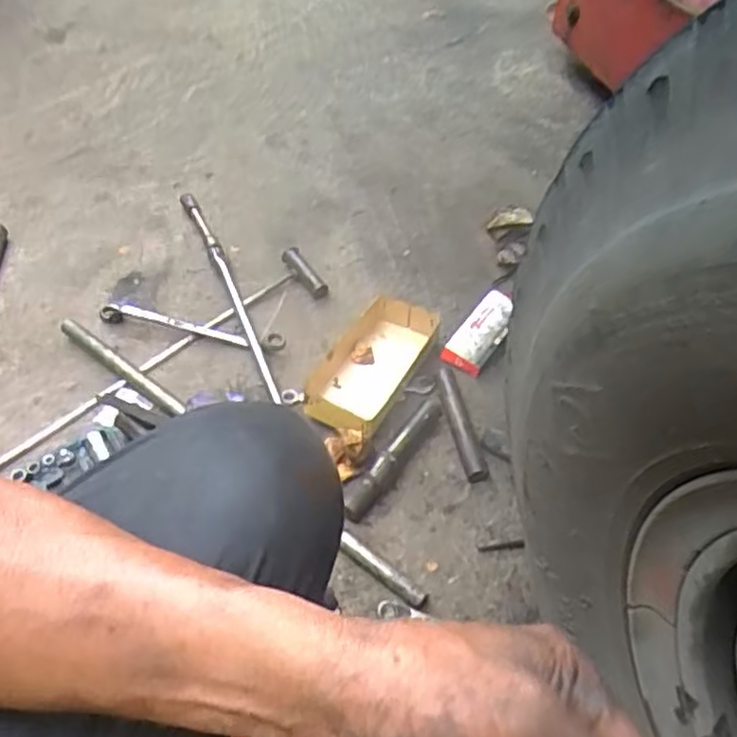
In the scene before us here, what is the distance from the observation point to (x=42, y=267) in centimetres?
102.3

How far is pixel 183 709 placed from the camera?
0.864ft

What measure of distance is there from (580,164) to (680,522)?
0.18 m

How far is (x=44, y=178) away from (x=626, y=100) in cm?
104.5

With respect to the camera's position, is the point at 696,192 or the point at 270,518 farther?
the point at 270,518

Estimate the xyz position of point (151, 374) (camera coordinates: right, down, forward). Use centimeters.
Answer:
(-28.3, 0.8, 91.6)

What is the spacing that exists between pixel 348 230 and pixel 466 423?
0.39 meters

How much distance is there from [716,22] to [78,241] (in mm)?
980

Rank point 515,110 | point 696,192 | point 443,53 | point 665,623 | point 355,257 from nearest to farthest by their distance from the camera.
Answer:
1. point 696,192
2. point 665,623
3. point 355,257
4. point 515,110
5. point 443,53

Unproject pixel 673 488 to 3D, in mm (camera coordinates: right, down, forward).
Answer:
(145, 57, 335)

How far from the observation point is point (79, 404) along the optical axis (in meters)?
0.87

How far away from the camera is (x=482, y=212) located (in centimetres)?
113.4

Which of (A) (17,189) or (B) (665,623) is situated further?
(A) (17,189)

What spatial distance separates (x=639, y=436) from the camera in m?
0.32

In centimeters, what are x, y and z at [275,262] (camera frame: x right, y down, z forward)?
(-13.6, -15.4, 102.4)

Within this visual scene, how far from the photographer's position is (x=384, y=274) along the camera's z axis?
104.6 centimetres

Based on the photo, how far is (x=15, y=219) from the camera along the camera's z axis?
1.05 m

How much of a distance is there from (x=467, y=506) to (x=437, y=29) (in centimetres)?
111.2

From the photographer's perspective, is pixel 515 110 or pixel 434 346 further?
pixel 515 110

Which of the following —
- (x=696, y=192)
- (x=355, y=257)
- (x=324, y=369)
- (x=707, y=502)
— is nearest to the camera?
(x=696, y=192)

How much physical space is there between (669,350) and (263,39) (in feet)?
4.46

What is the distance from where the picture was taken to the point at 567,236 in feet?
1.11

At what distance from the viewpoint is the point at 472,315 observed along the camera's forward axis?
3.103ft
